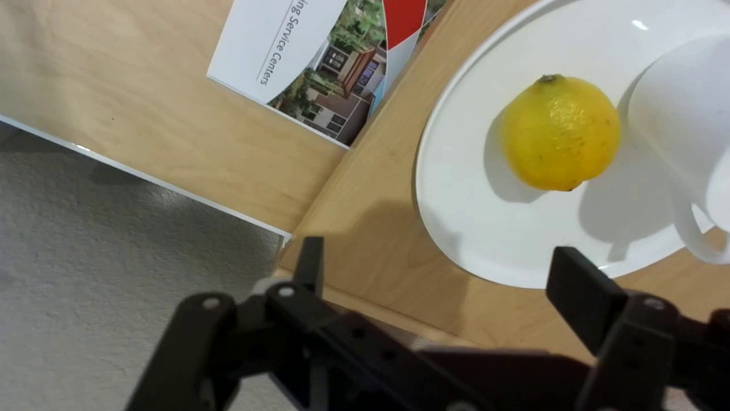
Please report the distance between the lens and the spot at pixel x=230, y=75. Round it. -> Somewhere near 32cm.
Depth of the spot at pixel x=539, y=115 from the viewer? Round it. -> Close to 25cm.
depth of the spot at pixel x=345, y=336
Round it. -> Looks like 9cm.
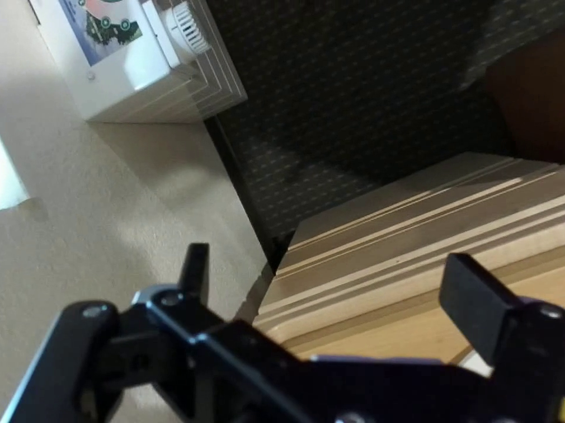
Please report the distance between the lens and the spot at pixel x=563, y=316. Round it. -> Somewhere near 12cm.
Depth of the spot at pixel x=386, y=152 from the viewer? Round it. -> Close to 106cm.
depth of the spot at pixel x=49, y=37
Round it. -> Looks like 51cm.
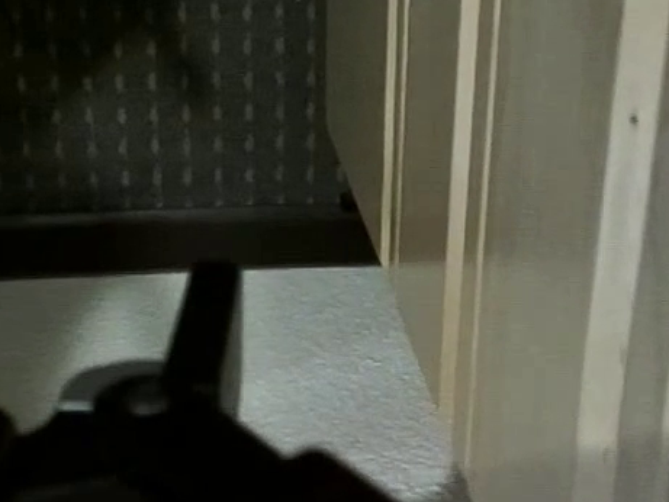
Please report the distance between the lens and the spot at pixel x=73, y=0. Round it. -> Somewhere near 82cm.
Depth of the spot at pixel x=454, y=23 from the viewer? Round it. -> Close to 37cm.
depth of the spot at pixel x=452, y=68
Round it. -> Looks like 38cm.
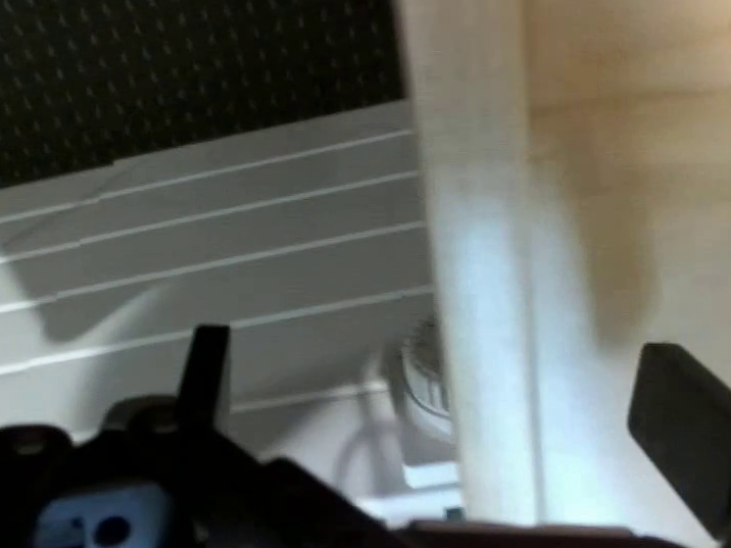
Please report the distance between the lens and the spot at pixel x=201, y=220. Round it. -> Somewhere near 58cm.
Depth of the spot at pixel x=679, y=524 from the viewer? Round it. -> Close to 21cm.
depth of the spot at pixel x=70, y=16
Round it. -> Looks like 79cm.
